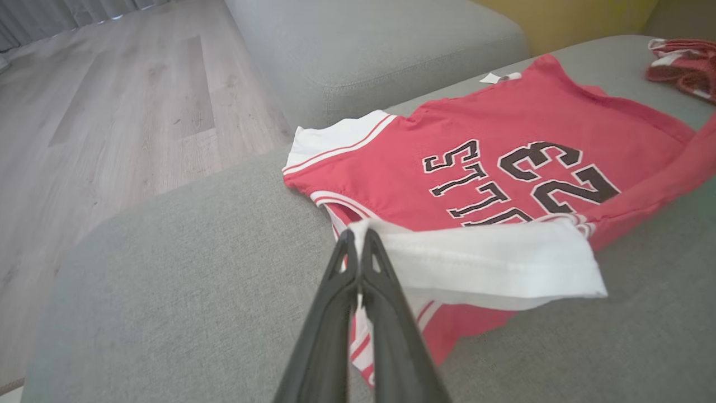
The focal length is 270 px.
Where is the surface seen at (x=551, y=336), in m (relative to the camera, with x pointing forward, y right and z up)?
(0.185, 0.135, -0.085)

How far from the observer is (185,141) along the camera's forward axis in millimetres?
1029

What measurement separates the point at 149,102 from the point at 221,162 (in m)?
0.706

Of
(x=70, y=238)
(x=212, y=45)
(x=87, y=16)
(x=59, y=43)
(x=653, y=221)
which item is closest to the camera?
(x=653, y=221)

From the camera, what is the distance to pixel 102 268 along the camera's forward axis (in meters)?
0.272

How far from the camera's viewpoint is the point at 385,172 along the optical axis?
287mm

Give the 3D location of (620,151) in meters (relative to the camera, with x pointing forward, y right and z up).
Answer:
(0.268, 0.269, 0.063)

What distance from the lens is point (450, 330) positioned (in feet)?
0.604

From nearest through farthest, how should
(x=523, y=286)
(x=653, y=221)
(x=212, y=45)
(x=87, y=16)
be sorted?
(x=523, y=286) < (x=653, y=221) < (x=212, y=45) < (x=87, y=16)

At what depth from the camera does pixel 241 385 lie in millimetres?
186

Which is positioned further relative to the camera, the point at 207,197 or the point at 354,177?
the point at 207,197

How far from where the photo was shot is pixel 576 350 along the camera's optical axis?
179 mm

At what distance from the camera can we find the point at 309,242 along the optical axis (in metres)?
0.249

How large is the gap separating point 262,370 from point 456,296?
0.152 m

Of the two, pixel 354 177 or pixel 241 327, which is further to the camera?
pixel 354 177

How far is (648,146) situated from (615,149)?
1.43 inches

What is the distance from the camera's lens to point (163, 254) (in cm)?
26.6

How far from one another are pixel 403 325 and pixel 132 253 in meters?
0.322

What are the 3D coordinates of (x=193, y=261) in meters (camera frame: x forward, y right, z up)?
(0.255, -0.155, -0.045)

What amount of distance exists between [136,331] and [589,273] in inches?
12.29

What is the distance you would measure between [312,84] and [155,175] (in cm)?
72.6

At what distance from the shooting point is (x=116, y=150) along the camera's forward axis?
103.7cm

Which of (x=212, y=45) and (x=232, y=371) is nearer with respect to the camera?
(x=232, y=371)
